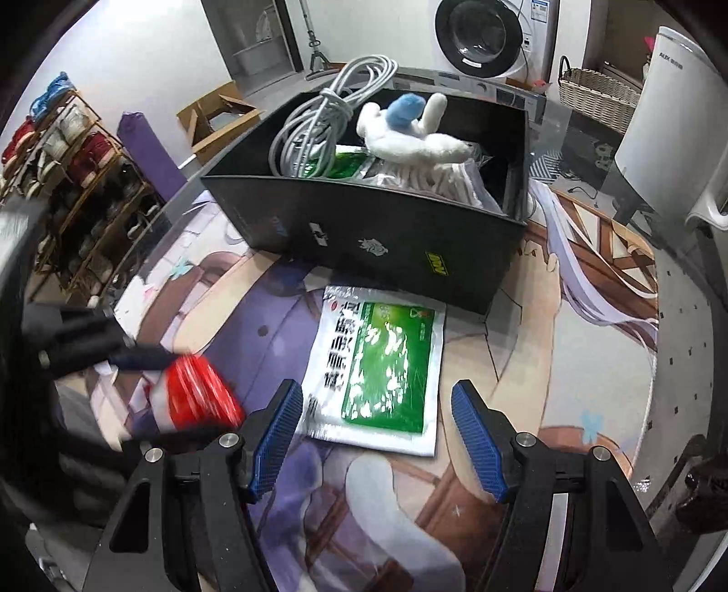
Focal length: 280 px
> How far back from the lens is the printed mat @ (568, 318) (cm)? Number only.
14.0
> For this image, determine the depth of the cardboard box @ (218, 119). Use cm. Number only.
83.3
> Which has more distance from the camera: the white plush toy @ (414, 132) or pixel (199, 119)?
pixel (199, 119)
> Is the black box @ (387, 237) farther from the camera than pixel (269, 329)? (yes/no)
No.
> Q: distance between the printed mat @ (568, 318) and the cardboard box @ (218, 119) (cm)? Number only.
135.7
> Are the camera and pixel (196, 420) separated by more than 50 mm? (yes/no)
Yes.
